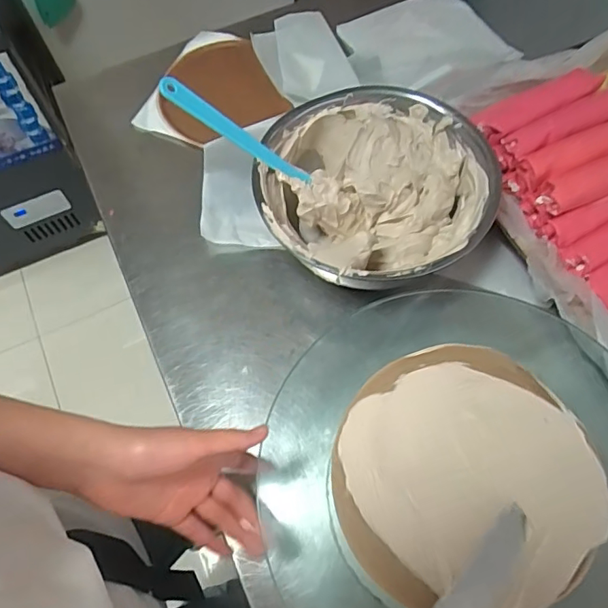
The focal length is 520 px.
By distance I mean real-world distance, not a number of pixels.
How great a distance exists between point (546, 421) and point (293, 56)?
21.42 inches

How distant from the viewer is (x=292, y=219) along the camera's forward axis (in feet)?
1.866

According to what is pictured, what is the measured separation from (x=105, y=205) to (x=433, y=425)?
46.1cm

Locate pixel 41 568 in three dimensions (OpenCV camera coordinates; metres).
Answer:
(-0.140, 0.141, 0.276)

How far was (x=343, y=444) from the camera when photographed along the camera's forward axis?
39.4cm

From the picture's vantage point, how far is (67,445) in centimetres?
33.3

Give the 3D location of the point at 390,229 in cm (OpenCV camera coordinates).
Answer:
(9.7, -8.4, 58.7)

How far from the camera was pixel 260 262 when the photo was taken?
22.94 inches

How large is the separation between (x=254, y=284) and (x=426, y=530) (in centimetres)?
30.2

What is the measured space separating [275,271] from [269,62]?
1.021ft

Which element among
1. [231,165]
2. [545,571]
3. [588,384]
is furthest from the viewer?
[231,165]

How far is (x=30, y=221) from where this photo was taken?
130.6 cm

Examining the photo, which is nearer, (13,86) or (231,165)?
(231,165)

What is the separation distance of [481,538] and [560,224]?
0.337m

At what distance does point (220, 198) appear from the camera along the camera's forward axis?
608mm

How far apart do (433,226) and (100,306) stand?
110.6 cm

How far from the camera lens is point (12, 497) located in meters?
0.314

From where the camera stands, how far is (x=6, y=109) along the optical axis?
1024mm

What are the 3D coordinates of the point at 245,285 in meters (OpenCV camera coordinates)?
(-0.063, -0.020, 0.566)

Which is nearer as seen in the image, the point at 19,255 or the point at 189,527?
the point at 189,527

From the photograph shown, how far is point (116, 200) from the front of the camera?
62.6 cm

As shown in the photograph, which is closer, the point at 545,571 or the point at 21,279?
the point at 545,571

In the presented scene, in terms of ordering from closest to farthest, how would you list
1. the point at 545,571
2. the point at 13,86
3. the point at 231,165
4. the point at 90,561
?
the point at 90,561, the point at 545,571, the point at 231,165, the point at 13,86
